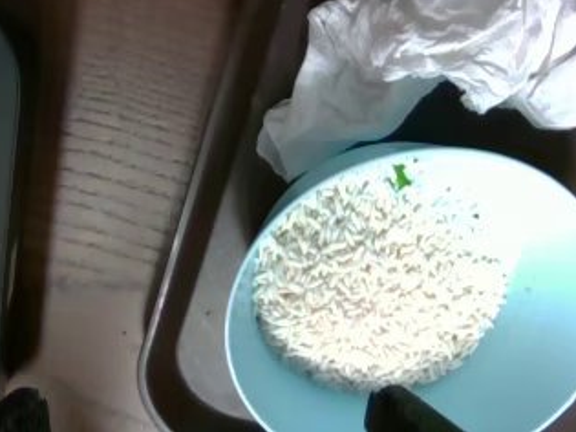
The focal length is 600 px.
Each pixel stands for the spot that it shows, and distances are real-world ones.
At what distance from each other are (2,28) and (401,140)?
142 millimetres

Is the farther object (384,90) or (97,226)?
(97,226)

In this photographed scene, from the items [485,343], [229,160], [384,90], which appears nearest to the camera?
[384,90]

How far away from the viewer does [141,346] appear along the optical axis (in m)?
0.23

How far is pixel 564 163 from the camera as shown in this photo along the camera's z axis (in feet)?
0.75

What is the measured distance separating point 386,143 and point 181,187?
7.4cm

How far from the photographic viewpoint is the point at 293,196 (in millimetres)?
192

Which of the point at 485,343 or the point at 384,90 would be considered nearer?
the point at 384,90

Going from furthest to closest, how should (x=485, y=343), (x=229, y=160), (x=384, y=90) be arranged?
(x=485, y=343) → (x=229, y=160) → (x=384, y=90)

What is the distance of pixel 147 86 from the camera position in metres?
0.20

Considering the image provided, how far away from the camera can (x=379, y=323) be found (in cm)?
22.5

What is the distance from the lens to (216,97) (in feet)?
0.66

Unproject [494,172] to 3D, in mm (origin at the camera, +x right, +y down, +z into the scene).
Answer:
(67, -14, 208)

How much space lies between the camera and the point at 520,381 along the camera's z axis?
22.0 centimetres

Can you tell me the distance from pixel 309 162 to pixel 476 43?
0.06 metres

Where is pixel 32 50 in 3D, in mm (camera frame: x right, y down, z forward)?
(-88, -57, 193)

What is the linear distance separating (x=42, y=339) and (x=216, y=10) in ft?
0.49

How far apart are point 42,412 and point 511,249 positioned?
0.599 feet

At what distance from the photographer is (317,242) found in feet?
0.70

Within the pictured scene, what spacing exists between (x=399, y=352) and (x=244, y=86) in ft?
0.37

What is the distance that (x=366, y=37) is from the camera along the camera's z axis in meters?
0.18

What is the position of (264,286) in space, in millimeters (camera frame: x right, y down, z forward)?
(-9, 25, 215)
